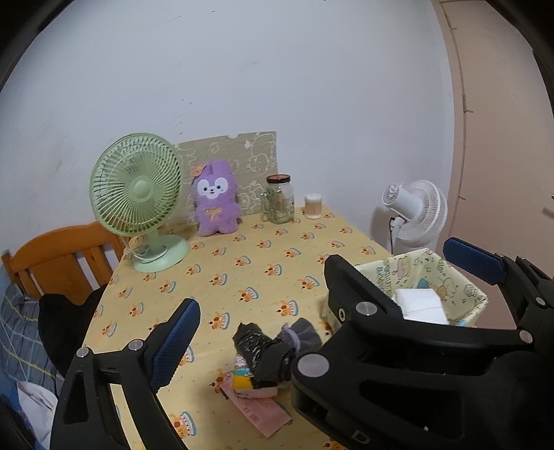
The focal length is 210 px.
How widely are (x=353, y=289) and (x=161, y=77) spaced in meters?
0.74

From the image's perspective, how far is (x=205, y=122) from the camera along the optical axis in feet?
1.81

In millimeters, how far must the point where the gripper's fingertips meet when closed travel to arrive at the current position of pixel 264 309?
237

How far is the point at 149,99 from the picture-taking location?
45.3cm

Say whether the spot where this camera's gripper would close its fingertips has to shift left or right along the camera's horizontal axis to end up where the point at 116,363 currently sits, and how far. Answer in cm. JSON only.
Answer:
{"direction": "left", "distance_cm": 6.3}

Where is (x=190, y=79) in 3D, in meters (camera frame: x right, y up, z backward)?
(-0.270, 0.495, -0.468)

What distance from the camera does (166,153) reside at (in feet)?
1.21

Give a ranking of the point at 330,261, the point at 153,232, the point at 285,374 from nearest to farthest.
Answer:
the point at 330,261 < the point at 285,374 < the point at 153,232

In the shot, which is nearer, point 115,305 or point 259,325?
point 259,325

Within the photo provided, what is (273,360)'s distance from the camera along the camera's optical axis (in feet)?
0.65

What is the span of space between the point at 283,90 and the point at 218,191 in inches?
15.63

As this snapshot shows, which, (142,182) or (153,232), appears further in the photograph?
(153,232)

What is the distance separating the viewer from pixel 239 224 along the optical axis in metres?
0.67

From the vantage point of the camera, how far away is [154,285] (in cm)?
41.3

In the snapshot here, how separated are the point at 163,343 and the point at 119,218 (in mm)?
381

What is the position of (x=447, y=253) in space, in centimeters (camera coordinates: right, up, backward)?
(12.6, -0.9, -12.4)

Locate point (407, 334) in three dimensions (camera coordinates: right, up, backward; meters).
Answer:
(0.033, -0.024, -0.044)

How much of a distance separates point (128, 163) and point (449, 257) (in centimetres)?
48.5

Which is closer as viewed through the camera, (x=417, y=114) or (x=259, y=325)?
(x=259, y=325)

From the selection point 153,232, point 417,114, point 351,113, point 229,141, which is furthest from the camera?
point 417,114

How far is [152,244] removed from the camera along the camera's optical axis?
0.49 metres

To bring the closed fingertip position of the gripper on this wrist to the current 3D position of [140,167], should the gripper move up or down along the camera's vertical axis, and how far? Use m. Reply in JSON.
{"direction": "up", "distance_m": 0.179}

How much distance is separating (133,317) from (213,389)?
0.23m

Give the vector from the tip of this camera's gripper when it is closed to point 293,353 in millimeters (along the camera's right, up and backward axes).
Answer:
(15, -84, -75)

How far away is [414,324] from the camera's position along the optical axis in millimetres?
47

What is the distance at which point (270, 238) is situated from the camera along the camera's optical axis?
1.882 feet

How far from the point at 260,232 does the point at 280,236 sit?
68 millimetres
